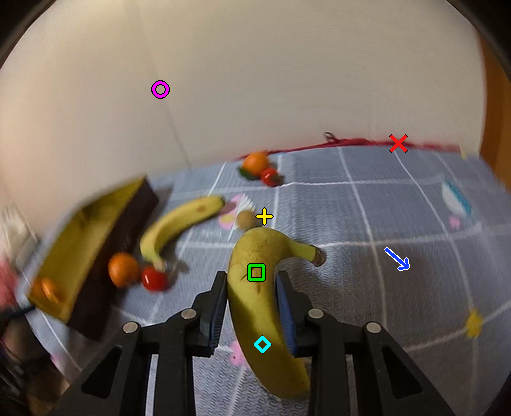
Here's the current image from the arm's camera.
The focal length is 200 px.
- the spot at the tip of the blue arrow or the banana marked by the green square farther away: The spot at the tip of the blue arrow
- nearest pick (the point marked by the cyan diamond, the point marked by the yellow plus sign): The point marked by the cyan diamond
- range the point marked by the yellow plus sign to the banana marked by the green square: 137 millimeters
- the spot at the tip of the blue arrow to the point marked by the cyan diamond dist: 157 millimeters
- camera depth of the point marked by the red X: 290 millimeters
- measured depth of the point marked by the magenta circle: 307 millimeters
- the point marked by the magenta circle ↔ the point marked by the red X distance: 498 millimeters
